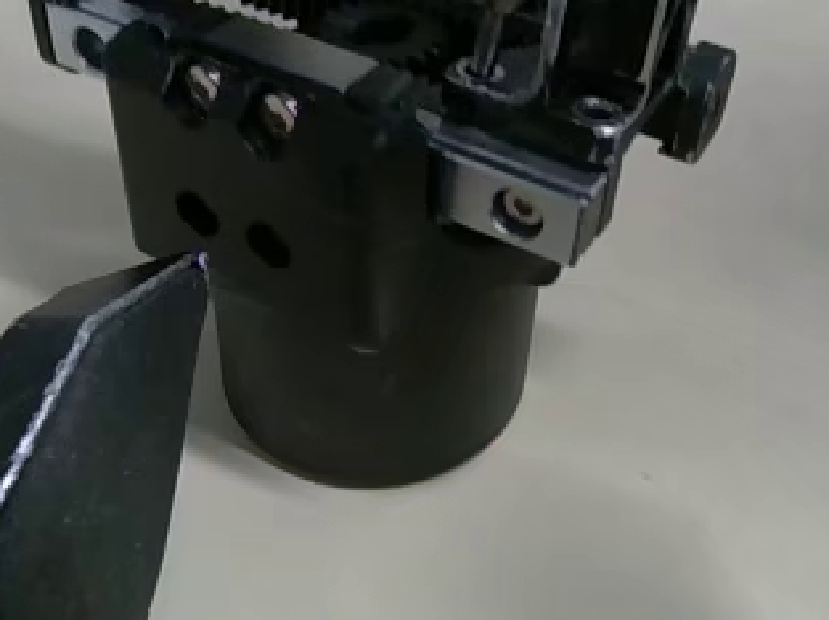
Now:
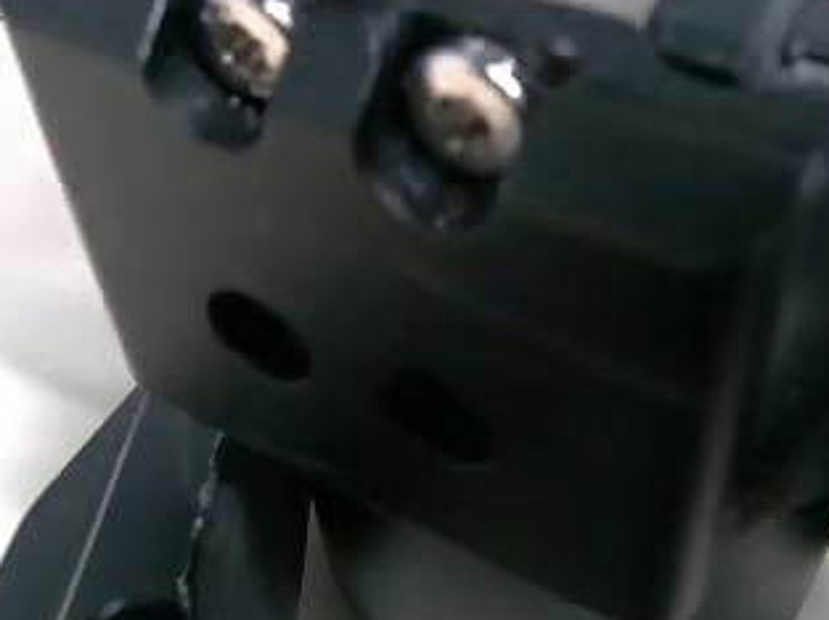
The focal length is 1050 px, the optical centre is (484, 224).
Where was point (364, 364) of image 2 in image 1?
[246, 227]
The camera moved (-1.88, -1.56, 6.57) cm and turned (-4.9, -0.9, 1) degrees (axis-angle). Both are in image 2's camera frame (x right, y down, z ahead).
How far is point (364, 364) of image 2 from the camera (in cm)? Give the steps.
Match in image 1: (246, 227)
Lens distortion: small
Without the rotation = (246, 227) rotated by (4.9, 0.9, -1) degrees = (262, 141)
Shift in y = 141 - 364 = -223 px
Pixels from centre = 141 - 224 = -83 px
Depth = (focal length * move down - pixels from centre * move ahead) / shift = (1050 * (-1.56) - (-83) * 6.57) / (-223) = (-1638 - (-545.31)) / (-223) = -1092.69 / (-223) = 4.9 cm
